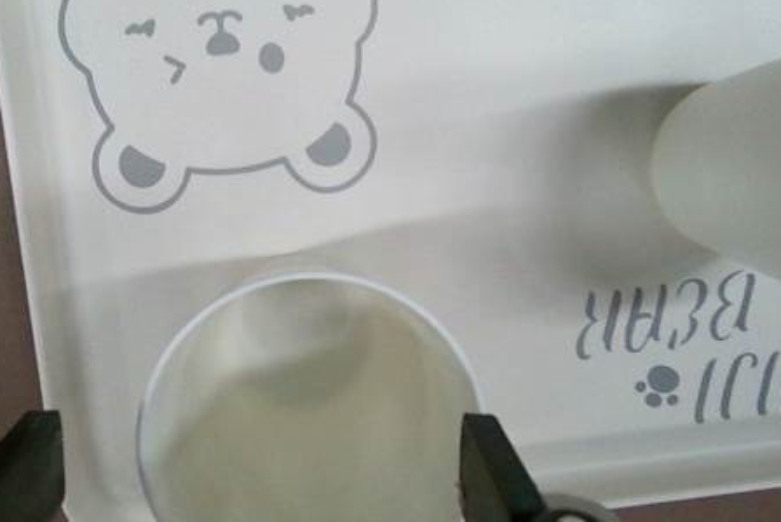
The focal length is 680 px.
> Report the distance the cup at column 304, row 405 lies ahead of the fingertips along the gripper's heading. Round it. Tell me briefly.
6 centimetres along the approach axis.
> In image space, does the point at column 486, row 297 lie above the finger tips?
Yes.
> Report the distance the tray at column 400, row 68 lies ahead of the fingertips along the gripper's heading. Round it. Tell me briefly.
7 centimetres along the approach axis.
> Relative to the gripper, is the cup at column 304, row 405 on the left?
No.
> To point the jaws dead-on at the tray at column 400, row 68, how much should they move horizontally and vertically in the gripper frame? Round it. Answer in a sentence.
It's 4 centimetres right and 10 centimetres up in the gripper's frame.
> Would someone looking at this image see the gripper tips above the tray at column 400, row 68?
No.
